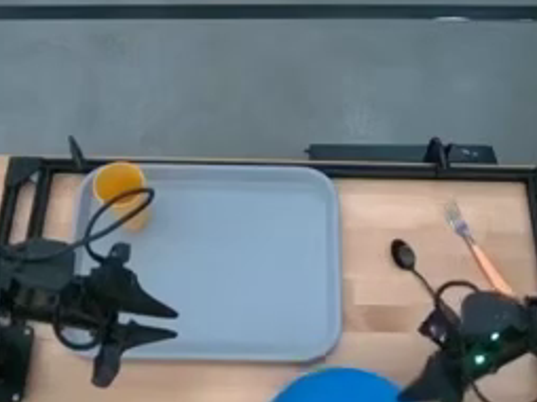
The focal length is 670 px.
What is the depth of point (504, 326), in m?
0.830
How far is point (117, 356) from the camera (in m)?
0.782
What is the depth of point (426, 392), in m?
0.952
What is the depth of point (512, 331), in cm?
84.8
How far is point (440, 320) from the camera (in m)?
0.907
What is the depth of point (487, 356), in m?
0.905
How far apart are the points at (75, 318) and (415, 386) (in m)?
0.476
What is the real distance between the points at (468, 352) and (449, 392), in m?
0.081
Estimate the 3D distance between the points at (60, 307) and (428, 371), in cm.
46.5
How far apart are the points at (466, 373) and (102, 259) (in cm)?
50.4
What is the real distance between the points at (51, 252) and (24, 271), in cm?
3.6
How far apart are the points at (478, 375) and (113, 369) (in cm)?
48.8
